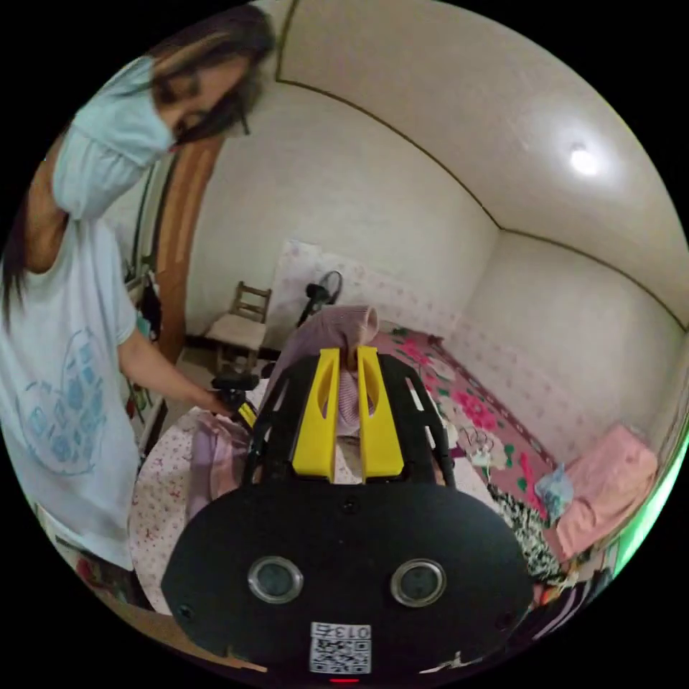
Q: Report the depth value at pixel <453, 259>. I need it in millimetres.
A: 2178 mm
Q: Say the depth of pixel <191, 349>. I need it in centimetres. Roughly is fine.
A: 182 cm
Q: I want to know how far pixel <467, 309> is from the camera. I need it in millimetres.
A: 2654 mm
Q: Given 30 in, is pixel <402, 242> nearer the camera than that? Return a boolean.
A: false
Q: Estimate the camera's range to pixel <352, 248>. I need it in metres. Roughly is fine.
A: 1.81 m
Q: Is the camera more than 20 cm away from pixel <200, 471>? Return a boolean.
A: true
